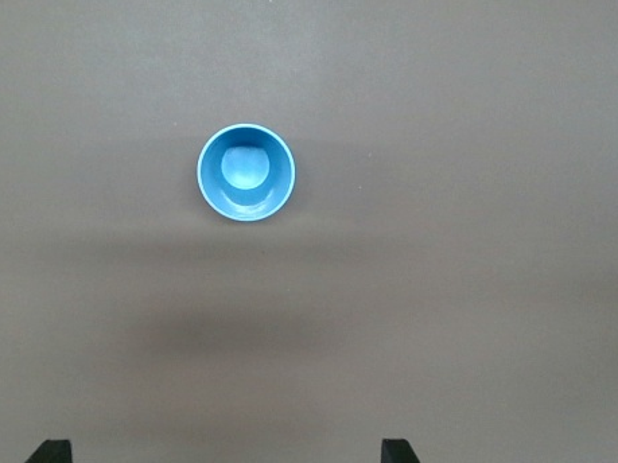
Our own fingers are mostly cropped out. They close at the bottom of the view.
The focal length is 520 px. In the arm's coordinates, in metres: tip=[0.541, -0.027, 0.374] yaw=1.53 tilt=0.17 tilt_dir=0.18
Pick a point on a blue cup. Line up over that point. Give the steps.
Blue cup: at (247, 167)
Where the gripper would land: (236, 220)
Gap right in the picture: about 0.012 m
Gap up in the picture: about 0.055 m
Picture right, in the arm's axes = (cos(yaw), sin(yaw)) = (cos(1.53), sin(1.53)) = (0.041, 0.999)
Picture up, in the arm's axes = (-sin(yaw), cos(yaw)) = (-0.999, 0.041)
Move = gap right * picture right + gap up * picture up = 0.012 * (0.041, 0.999) + 0.055 * (-0.999, 0.041) = (-0.054, 0.014) m
New position = tip + move = (0.541, -0.027) + (-0.054, 0.014) = (0.487, -0.013) m
Length of the move = sqrt((-0.054)^2 + 0.014^2) = 0.056 m
Already lined up (within 0.02 m)? 0.056 >= 0.02, so no
